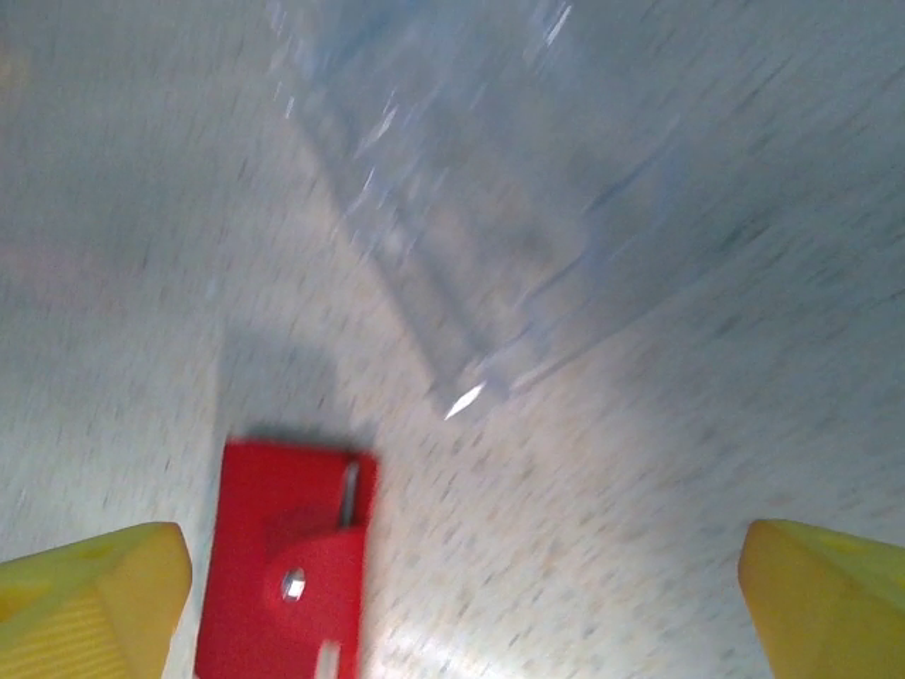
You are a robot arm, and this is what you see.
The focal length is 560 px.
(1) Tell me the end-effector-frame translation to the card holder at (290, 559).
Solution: 6.9 centimeters left, then 10.6 centimeters down, then 9.5 centimeters forward
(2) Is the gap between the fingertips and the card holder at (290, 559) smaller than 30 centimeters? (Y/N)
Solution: Y
